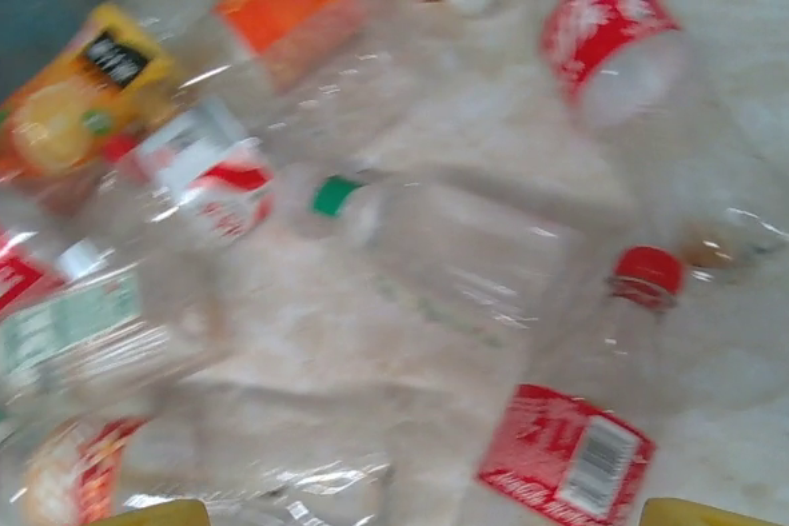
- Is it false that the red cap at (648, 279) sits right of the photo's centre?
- no
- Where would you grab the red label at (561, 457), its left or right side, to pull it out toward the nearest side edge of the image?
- right
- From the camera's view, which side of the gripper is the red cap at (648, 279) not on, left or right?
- left
